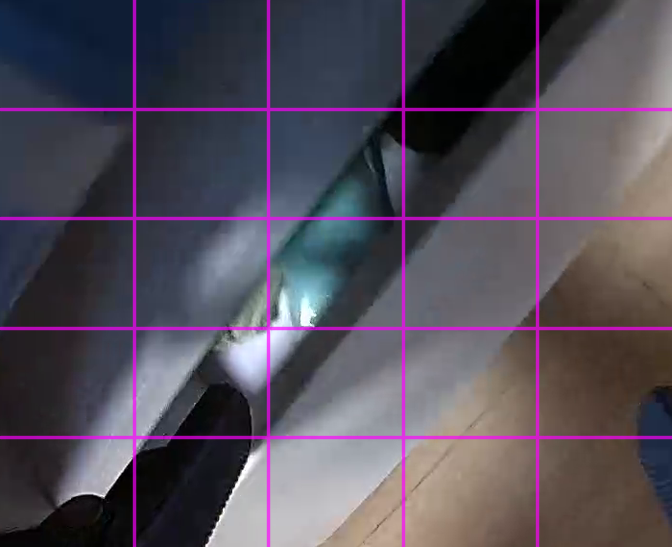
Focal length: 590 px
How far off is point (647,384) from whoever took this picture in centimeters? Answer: 32.6
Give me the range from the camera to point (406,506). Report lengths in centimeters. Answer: 38.9
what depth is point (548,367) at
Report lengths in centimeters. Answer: 35.6
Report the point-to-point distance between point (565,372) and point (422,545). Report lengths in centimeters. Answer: 15.8
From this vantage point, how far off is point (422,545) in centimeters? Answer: 38.1
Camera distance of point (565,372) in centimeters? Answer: 35.0
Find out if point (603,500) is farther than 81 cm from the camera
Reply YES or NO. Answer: NO
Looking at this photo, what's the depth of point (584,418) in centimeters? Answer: 34.2
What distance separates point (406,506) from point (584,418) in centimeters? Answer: 13.8
